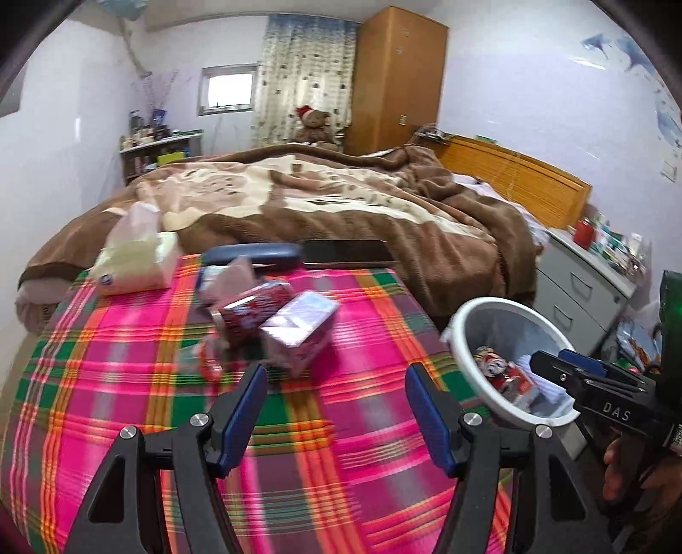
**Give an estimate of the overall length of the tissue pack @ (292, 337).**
8.1 cm

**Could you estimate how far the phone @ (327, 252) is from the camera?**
41.8 cm

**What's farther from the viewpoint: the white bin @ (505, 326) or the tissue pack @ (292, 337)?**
The white bin

